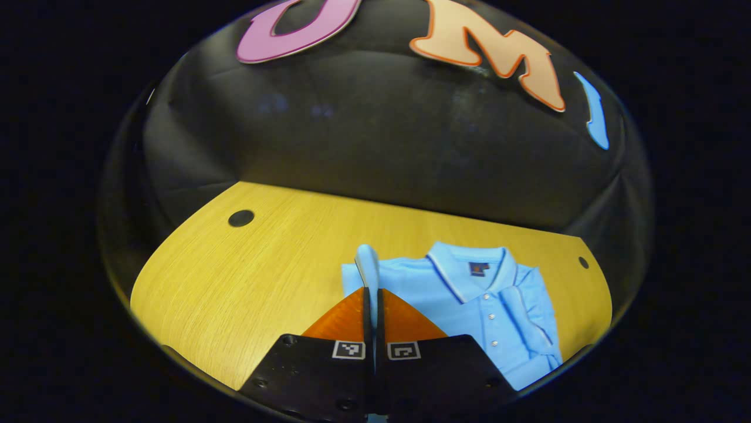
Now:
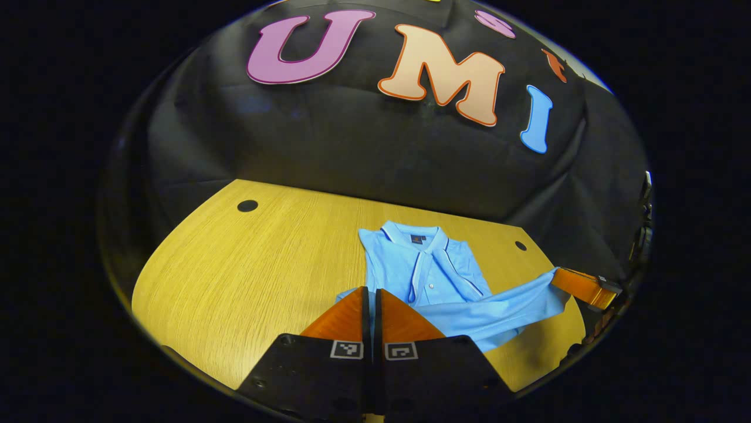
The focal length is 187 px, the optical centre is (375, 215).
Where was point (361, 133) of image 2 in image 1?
[395, 111]
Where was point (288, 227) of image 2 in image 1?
[291, 253]
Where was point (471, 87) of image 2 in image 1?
[529, 61]
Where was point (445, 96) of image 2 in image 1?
[505, 65]
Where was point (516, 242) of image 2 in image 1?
[579, 258]
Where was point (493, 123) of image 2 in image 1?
[562, 108]
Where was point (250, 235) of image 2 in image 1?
[238, 265]
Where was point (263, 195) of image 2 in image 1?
[267, 202]
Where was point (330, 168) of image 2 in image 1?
[353, 163]
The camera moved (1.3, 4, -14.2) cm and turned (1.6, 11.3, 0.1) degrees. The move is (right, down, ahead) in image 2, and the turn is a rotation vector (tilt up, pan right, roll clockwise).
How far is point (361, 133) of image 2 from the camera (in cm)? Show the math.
Match in image 1: (395, 111)
Lens distortion: too large to triangulate
Depth by eye ≈ 39.2 cm
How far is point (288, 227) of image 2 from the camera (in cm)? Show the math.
Match in image 1: (291, 253)
Lens distortion: too large to triangulate
Depth by eye ≈ 35.0 cm
